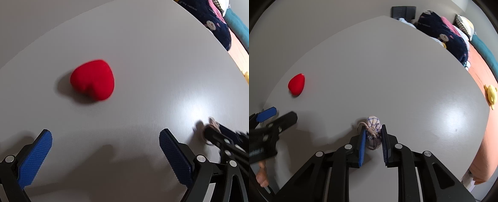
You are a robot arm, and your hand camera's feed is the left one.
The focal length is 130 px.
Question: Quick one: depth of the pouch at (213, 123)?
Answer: Approx. 16.8 cm

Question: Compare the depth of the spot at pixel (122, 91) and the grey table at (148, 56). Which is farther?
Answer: The grey table at (148, 56)

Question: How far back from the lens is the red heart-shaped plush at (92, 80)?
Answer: Approx. 13.6 cm

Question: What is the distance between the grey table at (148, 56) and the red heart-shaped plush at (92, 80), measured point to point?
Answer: Approx. 10.0 cm

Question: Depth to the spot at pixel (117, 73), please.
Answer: Approx. 16.9 cm

